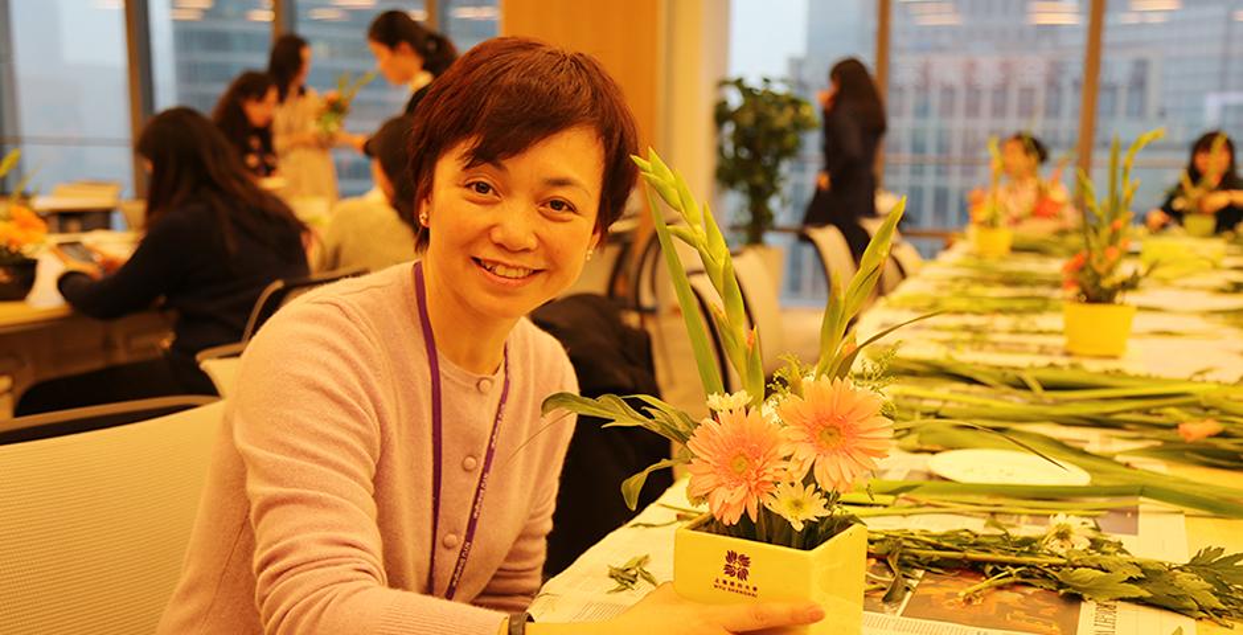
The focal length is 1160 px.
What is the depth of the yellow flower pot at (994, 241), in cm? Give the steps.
Edges: (971, 241), (1012, 241)
Real span: about 17.1 cm
Span in pixels = 1012 - 971 = 41 px
Distance = focal length * real span / span in pixels = 1160 * 17.1 / 41 = 483.8 cm
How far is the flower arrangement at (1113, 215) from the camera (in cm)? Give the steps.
Edges: (1118, 136), (1102, 304)
Real span: about 36.9 cm
Span in pixels = sqrt((1118 - 1102)^2 + (304 - 136)^2) = 169 px
Distance = focal length * real span / span in pixels = 1160 * 36.9 / 169 = 253.3 cm
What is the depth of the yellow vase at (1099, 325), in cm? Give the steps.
Edges: (1063, 329), (1132, 329)
Real span: about 15.1 cm
Span in pixels = 1132 - 1063 = 69 px
Distance = focal length * real span / span in pixels = 1160 * 15.1 / 69 = 253.9 cm
